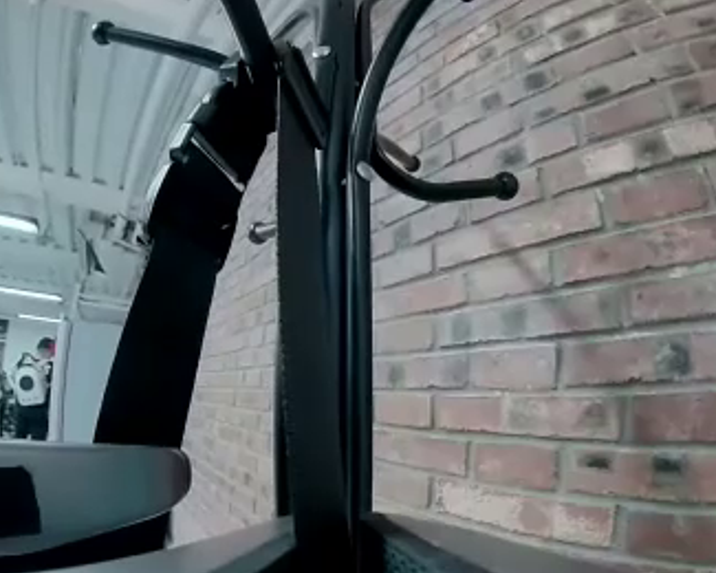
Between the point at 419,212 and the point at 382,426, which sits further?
the point at 419,212

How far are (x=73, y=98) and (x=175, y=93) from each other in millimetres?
1025

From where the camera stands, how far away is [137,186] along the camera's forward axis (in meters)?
1.981

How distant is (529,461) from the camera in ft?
1.063

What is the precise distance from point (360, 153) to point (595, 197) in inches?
13.00

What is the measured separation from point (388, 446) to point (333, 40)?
0.499 m

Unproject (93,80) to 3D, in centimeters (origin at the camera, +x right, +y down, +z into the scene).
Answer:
(-153.7, -130.9, 156.8)

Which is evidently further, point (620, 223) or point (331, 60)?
point (620, 223)

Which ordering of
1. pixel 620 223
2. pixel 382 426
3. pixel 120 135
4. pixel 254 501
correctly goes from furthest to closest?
pixel 120 135, pixel 254 501, pixel 382 426, pixel 620 223

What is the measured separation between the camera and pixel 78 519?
0.062 m

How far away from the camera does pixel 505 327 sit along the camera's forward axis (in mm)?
397

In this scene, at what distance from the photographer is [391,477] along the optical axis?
18.00 inches

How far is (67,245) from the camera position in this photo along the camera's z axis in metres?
3.373

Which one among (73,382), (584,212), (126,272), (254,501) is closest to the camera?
(584,212)

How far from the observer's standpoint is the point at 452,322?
0.456 m

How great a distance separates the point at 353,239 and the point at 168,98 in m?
1.765

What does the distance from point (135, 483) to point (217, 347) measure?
1.160m

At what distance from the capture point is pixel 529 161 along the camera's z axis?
0.428 meters

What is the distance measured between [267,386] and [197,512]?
0.792 metres

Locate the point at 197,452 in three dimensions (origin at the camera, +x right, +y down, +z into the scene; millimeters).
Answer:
(-648, 649, 1134)

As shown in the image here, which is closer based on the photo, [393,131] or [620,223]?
[620,223]

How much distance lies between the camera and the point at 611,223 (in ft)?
1.090

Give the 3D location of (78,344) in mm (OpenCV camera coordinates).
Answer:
(-1296, 222, 1244)
